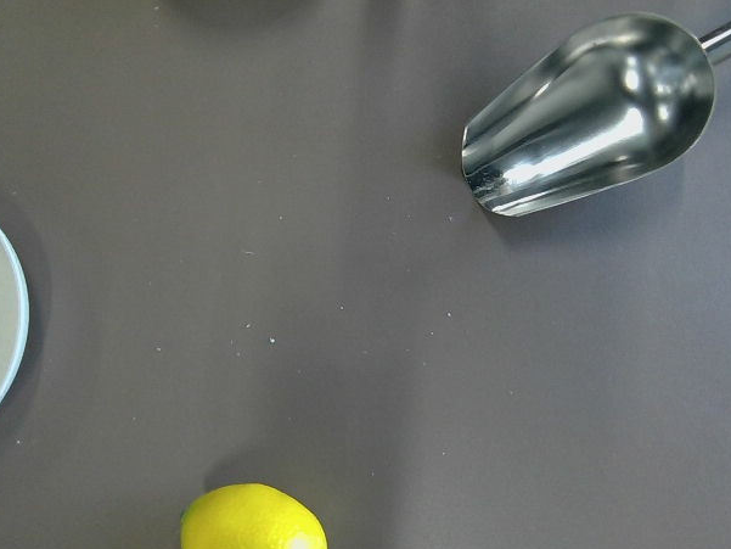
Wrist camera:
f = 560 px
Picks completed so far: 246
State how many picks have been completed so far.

246 picks

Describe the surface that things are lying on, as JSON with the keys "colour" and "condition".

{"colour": "grey", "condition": "flat and plain, with small pale specks scattered on it"}

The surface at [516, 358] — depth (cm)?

The depth is 35.8 cm.

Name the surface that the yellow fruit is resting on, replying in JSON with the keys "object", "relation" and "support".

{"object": "yellow fruit", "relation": "on", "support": "grey surface"}

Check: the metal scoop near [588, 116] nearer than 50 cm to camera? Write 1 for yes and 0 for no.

1

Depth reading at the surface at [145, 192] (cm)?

Somewhere near 40.4 cm.

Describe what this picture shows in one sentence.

A shiny metal scoop, a yellow lemon-like fruit and part of a round, pale, light-blue-rimmed object are on a plain grey surface dotted with small white specks.

